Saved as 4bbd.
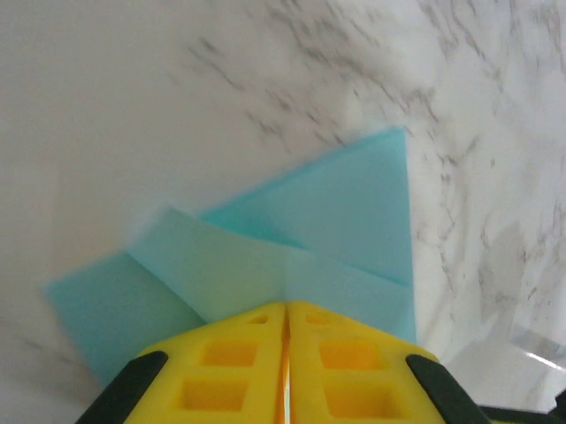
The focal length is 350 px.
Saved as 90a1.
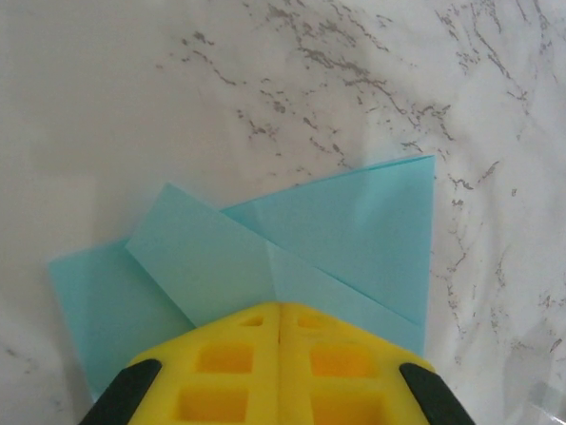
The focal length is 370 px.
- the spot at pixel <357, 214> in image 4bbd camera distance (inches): 4.1
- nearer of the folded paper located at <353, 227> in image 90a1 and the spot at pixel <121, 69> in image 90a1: spot at pixel <121, 69> in image 90a1
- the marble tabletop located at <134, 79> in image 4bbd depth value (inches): 2.4
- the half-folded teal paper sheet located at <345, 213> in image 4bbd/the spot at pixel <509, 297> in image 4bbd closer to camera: half-folded teal paper sheet located at <345, 213> in image 4bbd
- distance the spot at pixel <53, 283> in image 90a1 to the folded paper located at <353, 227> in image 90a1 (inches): 2.8
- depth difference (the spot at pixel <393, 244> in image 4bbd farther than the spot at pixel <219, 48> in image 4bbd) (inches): 1.9
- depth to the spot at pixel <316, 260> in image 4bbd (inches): 3.8
